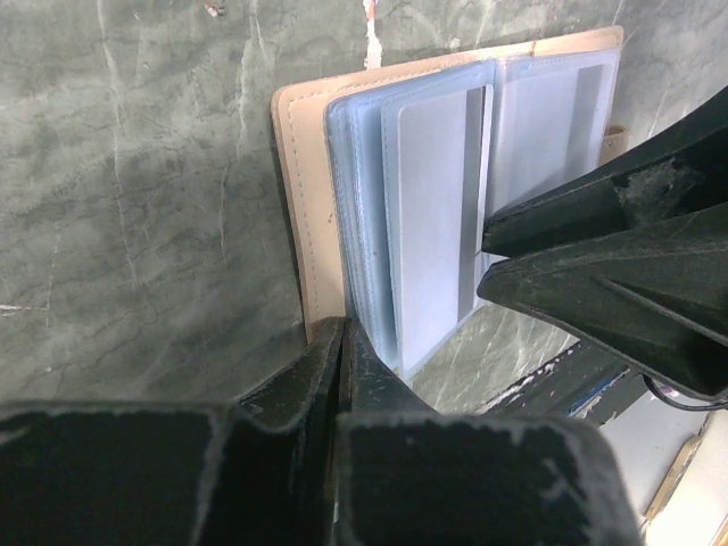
point x=480, y=66 camera range (centimeters) = 13.7
farther from viewpoint point x=98, y=397 vs point x=511, y=166 = point x=511, y=166
point x=345, y=225 vs point x=123, y=248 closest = point x=123, y=248
camera-to-point x=282, y=19 distance (centimeters) = 10.8
point-to-point distance point x=98, y=397–point x=511, y=166 (centimeters) = 15.1
